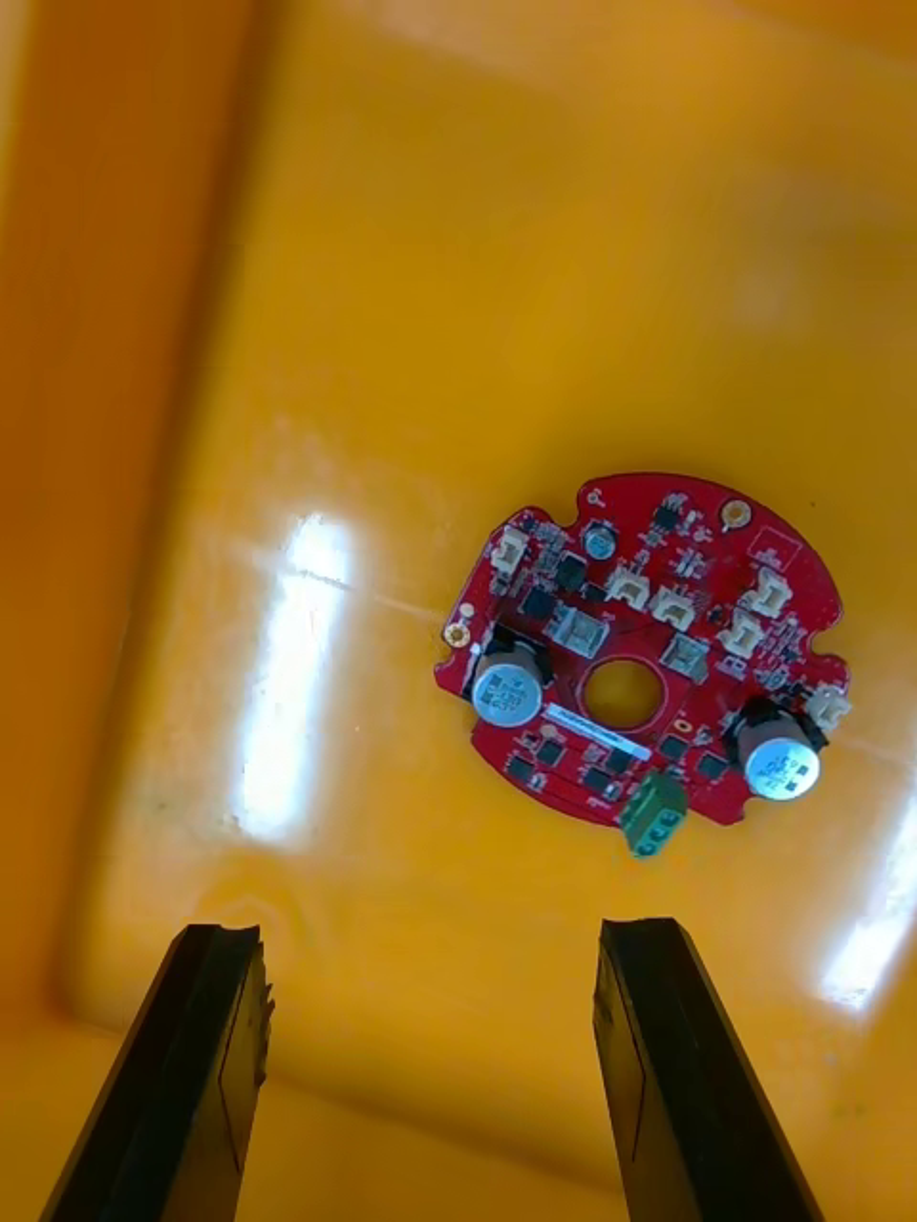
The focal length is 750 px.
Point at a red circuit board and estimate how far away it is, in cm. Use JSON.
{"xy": [707, 554], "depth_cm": 16.6}
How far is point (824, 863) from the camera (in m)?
0.193
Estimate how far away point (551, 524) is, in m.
0.170
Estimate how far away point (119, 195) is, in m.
0.148
